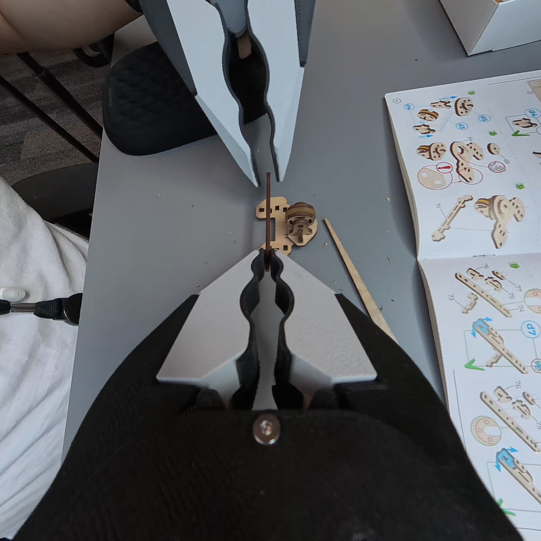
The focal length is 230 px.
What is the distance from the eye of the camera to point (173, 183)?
211mm

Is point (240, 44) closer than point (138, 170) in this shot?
Yes

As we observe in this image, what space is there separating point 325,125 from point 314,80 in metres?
0.06

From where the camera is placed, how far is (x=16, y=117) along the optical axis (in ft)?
4.70

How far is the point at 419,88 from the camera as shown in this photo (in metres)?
0.20

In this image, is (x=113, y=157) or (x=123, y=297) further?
(x=113, y=157)

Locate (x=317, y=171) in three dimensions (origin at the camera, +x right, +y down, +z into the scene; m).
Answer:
(0.039, -0.084, 0.191)

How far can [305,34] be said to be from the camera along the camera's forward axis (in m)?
0.12

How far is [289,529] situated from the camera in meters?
0.04

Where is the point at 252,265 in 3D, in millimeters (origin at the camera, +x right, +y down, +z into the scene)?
(-9, -2, 115)

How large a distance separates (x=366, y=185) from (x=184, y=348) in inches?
6.96

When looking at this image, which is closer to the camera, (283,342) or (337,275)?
(283,342)

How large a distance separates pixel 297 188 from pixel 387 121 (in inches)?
3.82

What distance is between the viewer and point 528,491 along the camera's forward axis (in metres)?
0.12

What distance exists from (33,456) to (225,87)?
1.031ft

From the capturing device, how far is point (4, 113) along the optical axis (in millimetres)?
1462

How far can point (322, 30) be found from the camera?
0.23 metres

